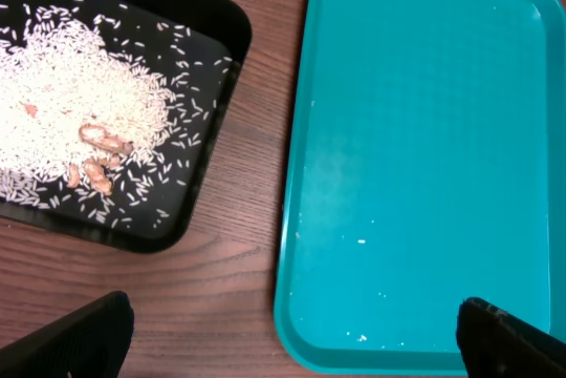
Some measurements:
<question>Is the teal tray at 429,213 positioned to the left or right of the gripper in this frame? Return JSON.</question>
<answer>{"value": "right"}</answer>
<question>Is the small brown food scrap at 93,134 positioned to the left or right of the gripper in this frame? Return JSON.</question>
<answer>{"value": "left"}</answer>
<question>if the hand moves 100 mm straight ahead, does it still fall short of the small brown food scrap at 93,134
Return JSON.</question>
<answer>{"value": true}</answer>
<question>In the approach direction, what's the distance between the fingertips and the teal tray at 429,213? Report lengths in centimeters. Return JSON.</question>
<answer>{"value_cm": 20.0}</answer>
